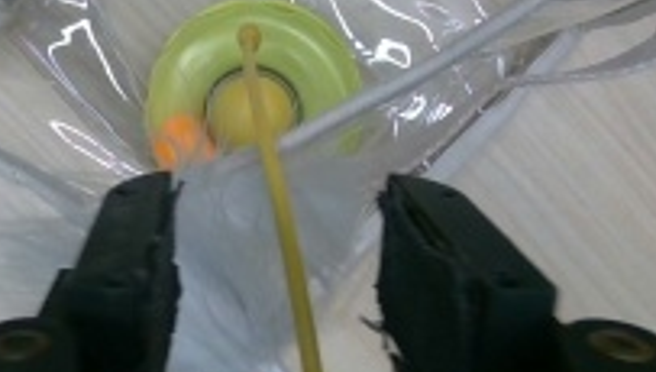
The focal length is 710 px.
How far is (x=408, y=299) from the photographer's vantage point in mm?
94

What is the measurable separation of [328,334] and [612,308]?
0.469 feet

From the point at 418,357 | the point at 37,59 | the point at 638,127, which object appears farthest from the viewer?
the point at 638,127

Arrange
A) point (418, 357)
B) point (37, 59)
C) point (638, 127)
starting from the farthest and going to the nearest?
1. point (638, 127)
2. point (37, 59)
3. point (418, 357)

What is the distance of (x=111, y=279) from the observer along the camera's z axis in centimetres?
7.3

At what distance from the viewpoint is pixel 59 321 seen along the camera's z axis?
0.233 ft

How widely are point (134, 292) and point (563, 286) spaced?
32.4cm

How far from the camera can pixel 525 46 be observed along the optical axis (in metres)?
0.344

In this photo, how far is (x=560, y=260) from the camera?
363 mm

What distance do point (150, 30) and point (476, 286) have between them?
26.5 cm

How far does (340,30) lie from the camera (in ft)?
1.082

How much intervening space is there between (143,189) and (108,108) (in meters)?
0.223

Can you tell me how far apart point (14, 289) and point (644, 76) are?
1.040ft

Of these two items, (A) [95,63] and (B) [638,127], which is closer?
(A) [95,63]

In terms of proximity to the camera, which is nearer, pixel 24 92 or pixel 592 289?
pixel 24 92

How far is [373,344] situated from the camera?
0.346 metres

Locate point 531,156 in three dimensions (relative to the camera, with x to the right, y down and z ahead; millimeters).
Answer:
(95, -14, 356)

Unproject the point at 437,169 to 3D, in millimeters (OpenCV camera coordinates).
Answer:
(48, -7, 331)

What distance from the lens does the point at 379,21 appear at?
1.092ft

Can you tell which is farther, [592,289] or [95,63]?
[592,289]

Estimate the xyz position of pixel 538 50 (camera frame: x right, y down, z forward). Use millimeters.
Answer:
(95, -63, 344)

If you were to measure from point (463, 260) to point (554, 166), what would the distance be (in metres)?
0.292

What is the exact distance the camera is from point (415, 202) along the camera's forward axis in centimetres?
9.8
